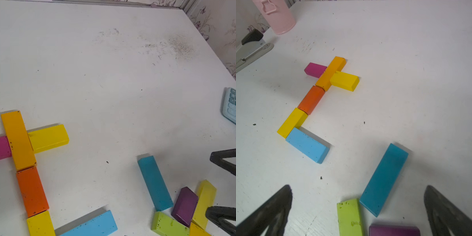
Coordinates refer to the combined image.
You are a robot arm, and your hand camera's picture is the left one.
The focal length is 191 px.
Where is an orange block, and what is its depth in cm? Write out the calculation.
Location: (32, 192)
Edge pixels: (25, 169), (38, 213)
Apparent span = sqrt((38 - 25)^2 + (213 - 169)^2) = 46 px
True span: about 6.1 cm
Distance from the camera = focal length * true span / apparent span = 191 * 6.1 / 46 = 25.3 cm
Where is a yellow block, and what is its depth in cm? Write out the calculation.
Location: (49, 137)
Edge pixels: (31, 143), (66, 132)
Apparent span = sqrt((66 - 31)^2 + (143 - 132)^2) = 37 px
True span: about 5.9 cm
Distance from the camera = focal length * true span / apparent span = 191 * 5.9 / 37 = 30.5 cm
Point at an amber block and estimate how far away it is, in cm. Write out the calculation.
Location: (18, 140)
Edge pixels: (10, 111), (27, 168)
Apparent span = sqrt((27 - 10)^2 + (168 - 111)^2) = 59 px
True span: about 9.1 cm
Distance from the camera = focal length * true span / apparent span = 191 * 9.1 / 59 = 29.5 cm
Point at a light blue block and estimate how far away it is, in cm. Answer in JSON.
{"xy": [86, 234], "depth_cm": 26.8}
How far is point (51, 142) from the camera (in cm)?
30.6
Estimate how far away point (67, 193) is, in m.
0.297
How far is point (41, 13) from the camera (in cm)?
44.3
